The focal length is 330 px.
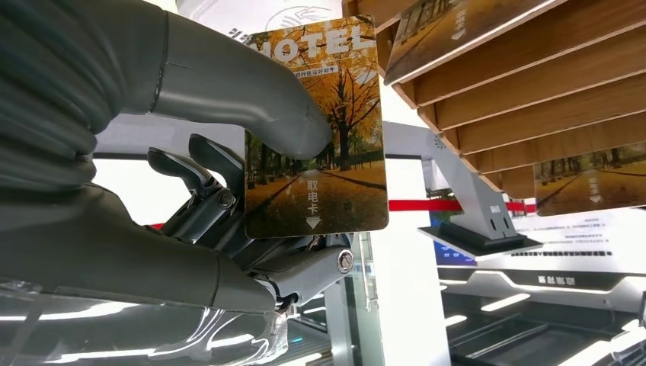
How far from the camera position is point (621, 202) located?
155 mm

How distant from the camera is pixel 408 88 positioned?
6.66 inches

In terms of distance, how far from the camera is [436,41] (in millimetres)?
101

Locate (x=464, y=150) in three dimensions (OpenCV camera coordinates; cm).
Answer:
(8.6, -2.2, 19.9)

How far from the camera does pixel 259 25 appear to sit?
0.611 feet

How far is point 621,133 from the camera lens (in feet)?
0.540

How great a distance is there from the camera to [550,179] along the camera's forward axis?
183mm

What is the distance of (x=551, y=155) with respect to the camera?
186 millimetres

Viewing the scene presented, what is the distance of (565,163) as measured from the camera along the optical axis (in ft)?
0.594
